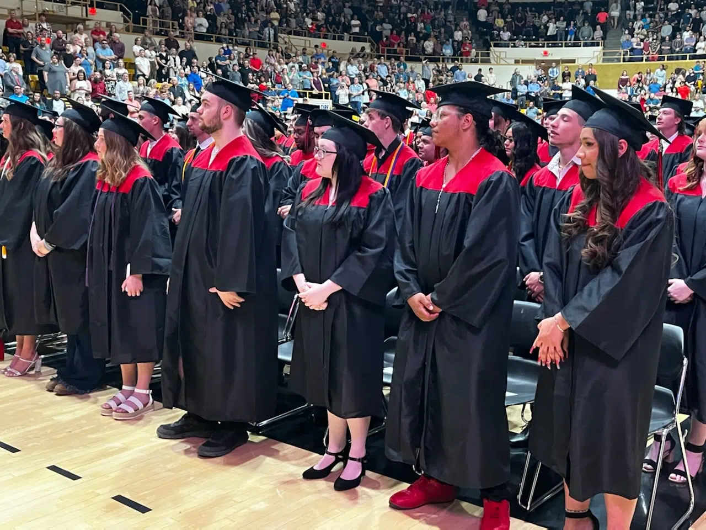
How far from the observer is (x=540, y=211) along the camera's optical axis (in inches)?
179

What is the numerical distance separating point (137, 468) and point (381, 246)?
177cm

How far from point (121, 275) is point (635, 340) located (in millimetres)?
3213

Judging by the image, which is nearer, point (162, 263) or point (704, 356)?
point (704, 356)

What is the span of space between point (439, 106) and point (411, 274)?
781 millimetres

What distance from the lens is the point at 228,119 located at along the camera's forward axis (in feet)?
13.6

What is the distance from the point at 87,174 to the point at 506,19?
2883cm

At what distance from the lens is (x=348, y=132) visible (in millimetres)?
3818

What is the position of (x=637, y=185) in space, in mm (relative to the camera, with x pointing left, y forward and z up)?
(-1089, 2873, 303)

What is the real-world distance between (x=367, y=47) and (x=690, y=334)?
26.0 m

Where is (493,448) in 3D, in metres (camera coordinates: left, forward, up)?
(-0.62, 3.29, -0.80)

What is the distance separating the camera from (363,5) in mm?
30203

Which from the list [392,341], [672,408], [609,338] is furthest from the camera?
[392,341]

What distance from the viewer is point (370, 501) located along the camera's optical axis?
363 centimetres

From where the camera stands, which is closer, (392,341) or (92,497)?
(92,497)

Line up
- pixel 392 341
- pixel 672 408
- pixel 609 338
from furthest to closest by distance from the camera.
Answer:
pixel 392 341
pixel 672 408
pixel 609 338

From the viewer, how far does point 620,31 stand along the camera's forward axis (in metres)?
29.8

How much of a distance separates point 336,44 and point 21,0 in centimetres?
1176

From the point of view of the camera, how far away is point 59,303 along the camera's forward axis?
513 centimetres

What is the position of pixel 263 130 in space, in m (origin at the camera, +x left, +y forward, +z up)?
(0.68, 5.72, 1.02)

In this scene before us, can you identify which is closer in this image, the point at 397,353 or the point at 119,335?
the point at 397,353

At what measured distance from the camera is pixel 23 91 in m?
14.1

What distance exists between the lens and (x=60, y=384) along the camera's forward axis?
518cm
